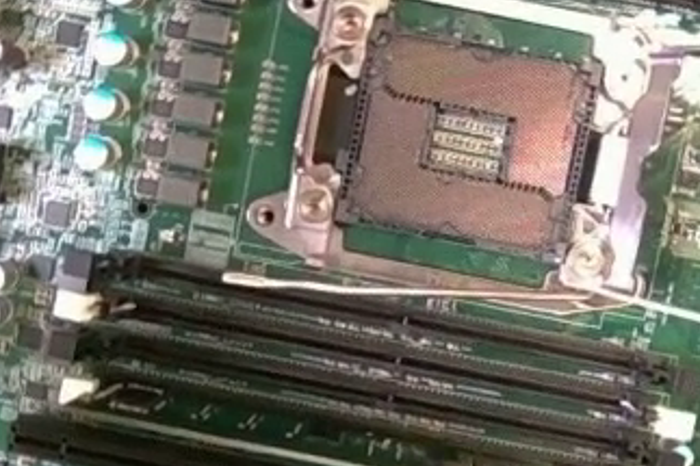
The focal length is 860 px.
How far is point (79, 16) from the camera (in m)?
0.22
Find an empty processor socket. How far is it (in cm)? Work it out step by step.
Pixel: (464, 141)
Edge pixels: (356, 119), (582, 160)
Span in the image = sqrt((582 - 356)^2 + (160 - 119)^2) = 230 px
Real span: about 5.8 cm
Distance = focal length * real span / span in the image = 860 * 5.8 / 230 = 21.7 cm
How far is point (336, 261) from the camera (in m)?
0.22
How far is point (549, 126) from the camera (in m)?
0.22
